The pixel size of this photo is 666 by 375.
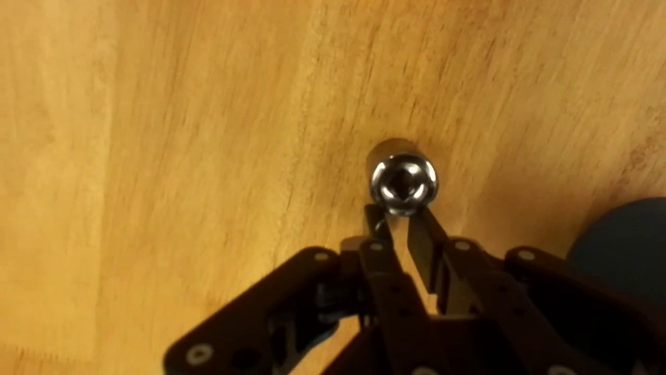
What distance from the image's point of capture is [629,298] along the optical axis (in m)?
0.10

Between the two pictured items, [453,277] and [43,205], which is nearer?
[453,277]

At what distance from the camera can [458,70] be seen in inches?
6.31

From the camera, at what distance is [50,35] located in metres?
0.16

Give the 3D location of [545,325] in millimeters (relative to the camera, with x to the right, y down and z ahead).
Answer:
(47, 30, 85)

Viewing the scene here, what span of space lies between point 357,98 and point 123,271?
147 mm

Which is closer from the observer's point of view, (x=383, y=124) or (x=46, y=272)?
(x=383, y=124)

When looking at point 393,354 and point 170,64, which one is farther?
point 170,64

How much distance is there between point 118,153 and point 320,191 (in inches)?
3.75

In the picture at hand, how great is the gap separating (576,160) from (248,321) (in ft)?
0.51

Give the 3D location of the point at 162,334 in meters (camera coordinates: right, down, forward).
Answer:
(-0.094, 0.079, 0.208)

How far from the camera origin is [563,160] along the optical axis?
0.17 meters

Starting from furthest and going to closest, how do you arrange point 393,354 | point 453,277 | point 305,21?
1. point 305,21
2. point 453,277
3. point 393,354

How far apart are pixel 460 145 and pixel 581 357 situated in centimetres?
10.9

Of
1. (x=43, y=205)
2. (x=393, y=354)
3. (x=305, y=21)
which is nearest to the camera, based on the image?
(x=393, y=354)

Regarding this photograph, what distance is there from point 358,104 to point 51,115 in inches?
5.46

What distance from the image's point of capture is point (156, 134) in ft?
0.57

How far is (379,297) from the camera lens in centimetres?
9.4

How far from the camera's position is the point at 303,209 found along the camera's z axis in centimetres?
18.2

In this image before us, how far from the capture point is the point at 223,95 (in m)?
0.17

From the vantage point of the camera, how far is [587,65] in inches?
6.21

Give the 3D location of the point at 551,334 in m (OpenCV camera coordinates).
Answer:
(0.045, 0.030, 0.080)

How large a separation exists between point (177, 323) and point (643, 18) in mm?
256
